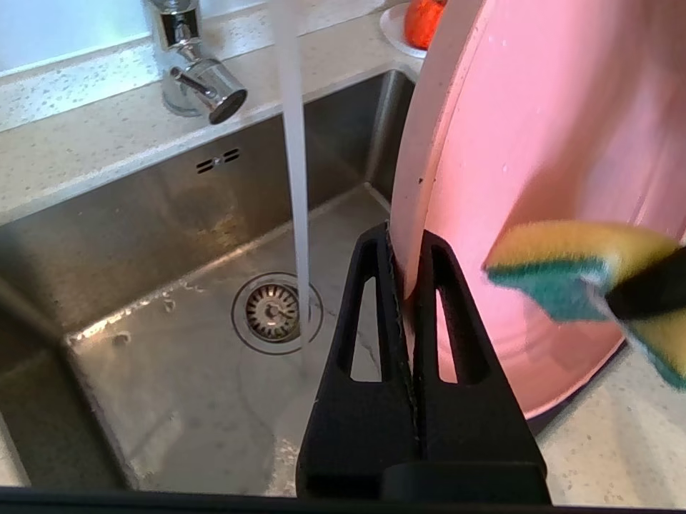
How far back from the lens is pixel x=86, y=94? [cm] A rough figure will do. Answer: 47 centimeters
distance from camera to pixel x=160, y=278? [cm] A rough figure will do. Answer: 62 centimeters
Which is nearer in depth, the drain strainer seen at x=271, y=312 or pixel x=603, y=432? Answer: Pixel x=603, y=432
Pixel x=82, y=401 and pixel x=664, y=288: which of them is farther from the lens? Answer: Pixel x=82, y=401
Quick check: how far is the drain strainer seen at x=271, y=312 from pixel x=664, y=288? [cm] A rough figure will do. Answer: 56 centimeters
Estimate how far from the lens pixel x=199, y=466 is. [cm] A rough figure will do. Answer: 54 centimeters
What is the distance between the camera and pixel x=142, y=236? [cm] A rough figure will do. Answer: 54 centimeters
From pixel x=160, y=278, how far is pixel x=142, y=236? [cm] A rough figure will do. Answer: 9 centimeters
